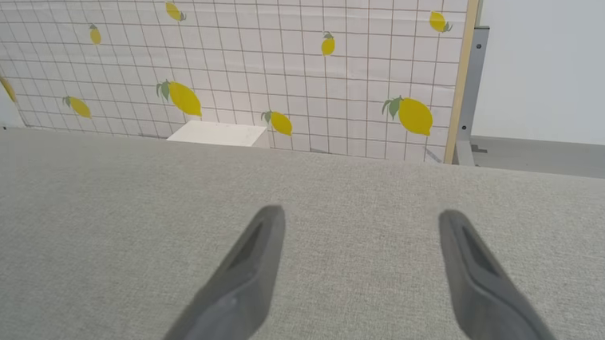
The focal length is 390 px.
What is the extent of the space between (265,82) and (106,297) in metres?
0.744

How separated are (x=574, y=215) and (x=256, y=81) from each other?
778 millimetres

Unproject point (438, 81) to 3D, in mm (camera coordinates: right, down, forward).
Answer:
(297, -194, 836)

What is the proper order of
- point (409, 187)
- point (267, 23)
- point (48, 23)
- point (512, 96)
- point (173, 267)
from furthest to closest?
point (48, 23)
point (512, 96)
point (267, 23)
point (409, 187)
point (173, 267)

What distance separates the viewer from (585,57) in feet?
2.847

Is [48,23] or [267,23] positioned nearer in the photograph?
[267,23]

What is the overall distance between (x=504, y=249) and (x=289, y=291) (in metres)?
0.170

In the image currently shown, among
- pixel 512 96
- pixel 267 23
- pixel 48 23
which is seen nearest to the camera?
pixel 267 23

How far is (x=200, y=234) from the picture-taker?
33.8cm

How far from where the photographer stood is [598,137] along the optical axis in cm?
95.0

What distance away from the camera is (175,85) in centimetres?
104.7

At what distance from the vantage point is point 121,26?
1.000 metres

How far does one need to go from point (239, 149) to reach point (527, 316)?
43.2cm

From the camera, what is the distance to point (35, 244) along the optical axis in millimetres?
345

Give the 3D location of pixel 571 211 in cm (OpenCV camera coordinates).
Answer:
(24.5, 3.8, 33.2)

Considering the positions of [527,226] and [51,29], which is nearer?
[527,226]

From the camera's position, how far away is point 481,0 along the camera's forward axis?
2.857 ft

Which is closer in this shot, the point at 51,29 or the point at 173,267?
the point at 173,267

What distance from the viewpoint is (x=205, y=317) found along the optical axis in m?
0.077

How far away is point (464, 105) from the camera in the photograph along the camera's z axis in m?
0.979

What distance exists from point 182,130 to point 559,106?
0.967 meters

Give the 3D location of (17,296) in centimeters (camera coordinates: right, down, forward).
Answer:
(-20.2, 9.0, 29.7)

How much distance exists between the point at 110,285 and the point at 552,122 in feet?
3.469
